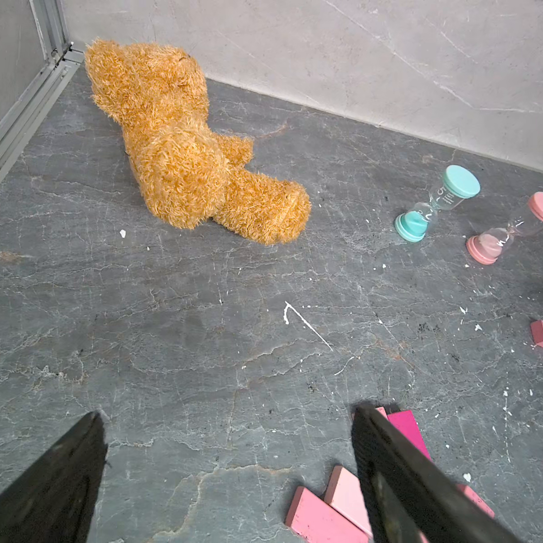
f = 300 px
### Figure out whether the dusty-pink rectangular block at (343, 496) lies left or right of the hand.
right

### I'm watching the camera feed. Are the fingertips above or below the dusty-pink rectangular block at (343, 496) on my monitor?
above

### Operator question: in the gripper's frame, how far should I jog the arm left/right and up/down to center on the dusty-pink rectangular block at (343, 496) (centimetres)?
right: 9.4 cm / down: 19.4 cm

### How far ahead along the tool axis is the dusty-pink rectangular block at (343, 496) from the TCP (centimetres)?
8.2 cm

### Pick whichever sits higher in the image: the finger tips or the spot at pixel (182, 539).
the finger tips

